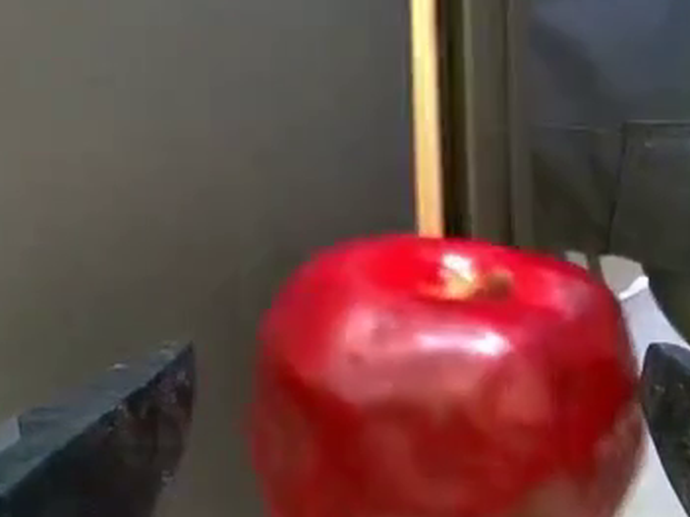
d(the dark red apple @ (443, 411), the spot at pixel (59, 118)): 4.0 in
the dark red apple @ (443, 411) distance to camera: 3.6 in
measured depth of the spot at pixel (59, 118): 5.3 in
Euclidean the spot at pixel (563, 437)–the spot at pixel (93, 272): 4.0 in
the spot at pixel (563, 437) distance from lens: 3.7 in
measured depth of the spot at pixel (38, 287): 5.3 in
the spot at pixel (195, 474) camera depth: 5.8 in
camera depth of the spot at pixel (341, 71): 6.0 in
